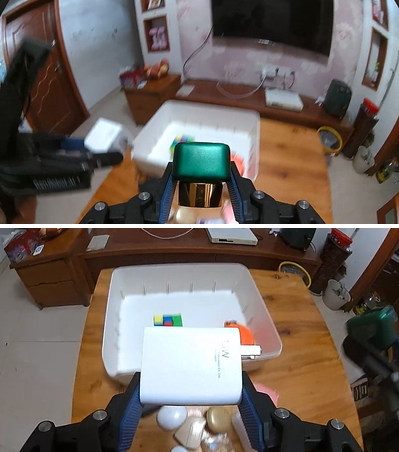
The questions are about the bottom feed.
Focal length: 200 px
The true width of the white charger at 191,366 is 5.3 cm.
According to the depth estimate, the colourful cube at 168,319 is 37.0 cm from the camera.
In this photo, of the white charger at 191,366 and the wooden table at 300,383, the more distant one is the wooden table.
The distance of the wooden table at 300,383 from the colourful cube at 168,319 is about 31.7 cm.
